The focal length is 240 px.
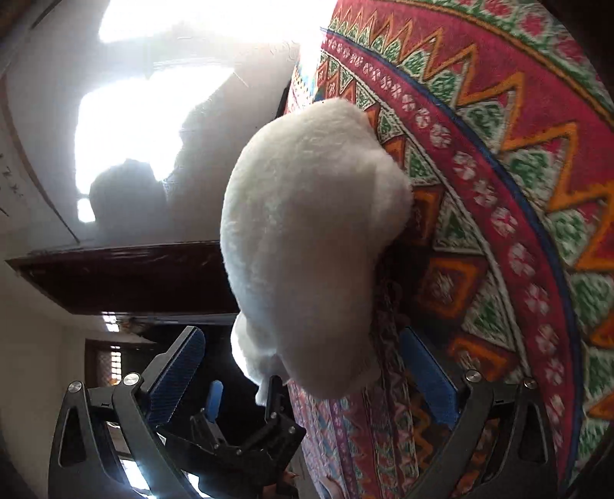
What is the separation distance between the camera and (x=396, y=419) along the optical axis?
11.2 centimetres

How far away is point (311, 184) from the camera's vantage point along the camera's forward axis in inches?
4.07

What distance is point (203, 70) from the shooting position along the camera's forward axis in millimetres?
324

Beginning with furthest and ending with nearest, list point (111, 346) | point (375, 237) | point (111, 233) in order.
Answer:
point (111, 346) > point (111, 233) > point (375, 237)

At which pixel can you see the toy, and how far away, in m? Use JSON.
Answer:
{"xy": [307, 237], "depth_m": 0.109}

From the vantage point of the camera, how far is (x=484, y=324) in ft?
0.213

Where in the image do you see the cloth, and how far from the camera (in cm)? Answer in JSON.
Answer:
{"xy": [499, 192], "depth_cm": 5.6}

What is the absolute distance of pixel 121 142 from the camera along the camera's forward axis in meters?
0.399

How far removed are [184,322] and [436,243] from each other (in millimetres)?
1886

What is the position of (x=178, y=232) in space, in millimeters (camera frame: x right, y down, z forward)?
(-439, -100, 751)

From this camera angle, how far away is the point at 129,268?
1.254 meters

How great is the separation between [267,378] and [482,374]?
20.3 cm

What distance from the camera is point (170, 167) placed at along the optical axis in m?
0.517

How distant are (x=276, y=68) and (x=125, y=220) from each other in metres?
0.665

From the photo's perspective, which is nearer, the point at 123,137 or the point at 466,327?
the point at 466,327

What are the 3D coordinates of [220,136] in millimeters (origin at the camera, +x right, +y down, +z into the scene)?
(-193, -293, 478)

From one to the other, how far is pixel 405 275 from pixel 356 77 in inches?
5.74

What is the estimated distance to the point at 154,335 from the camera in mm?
1845

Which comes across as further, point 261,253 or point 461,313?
point 261,253
